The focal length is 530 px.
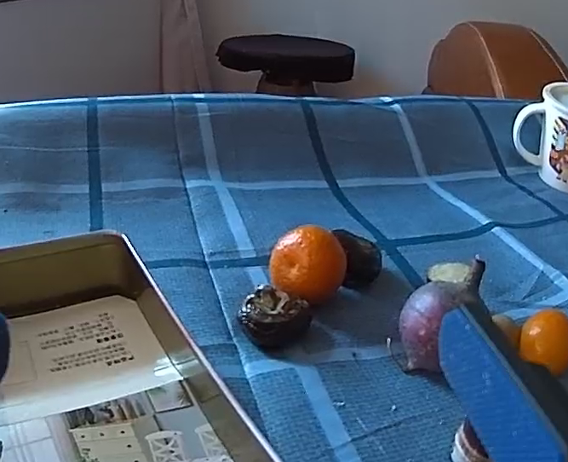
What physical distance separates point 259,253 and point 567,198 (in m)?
0.350

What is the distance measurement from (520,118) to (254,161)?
0.297m

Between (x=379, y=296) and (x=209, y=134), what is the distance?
8.93 inches

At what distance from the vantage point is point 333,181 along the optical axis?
472 millimetres

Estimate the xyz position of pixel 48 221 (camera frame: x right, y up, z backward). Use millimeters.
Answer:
(-178, 4, -367)

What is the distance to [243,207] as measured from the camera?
1.340ft

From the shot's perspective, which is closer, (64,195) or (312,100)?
(64,195)

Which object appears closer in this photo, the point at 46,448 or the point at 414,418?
the point at 46,448

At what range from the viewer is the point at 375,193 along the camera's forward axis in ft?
1.526

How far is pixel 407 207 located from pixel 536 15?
231.3 cm

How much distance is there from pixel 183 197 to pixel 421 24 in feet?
7.534

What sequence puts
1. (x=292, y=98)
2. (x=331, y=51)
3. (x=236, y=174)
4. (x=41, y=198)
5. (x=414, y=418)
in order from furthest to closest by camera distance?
(x=331, y=51) → (x=292, y=98) → (x=236, y=174) → (x=41, y=198) → (x=414, y=418)

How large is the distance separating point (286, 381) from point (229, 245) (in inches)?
5.28

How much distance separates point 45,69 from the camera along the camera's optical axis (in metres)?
1.559

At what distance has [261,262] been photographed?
355mm

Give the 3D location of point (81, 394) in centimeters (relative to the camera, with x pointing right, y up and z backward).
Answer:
(-9.5, -8.1, -23.0)

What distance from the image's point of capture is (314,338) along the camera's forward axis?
288mm

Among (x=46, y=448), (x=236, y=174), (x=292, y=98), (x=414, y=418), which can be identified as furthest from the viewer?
(x=292, y=98)

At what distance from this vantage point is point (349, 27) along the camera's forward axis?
2.430 metres

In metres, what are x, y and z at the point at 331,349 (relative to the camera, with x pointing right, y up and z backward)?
(0.027, -0.065, -0.282)

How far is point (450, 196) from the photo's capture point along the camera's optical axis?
1.560ft

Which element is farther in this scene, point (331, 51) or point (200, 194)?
point (331, 51)

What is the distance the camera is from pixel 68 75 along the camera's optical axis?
5.585ft
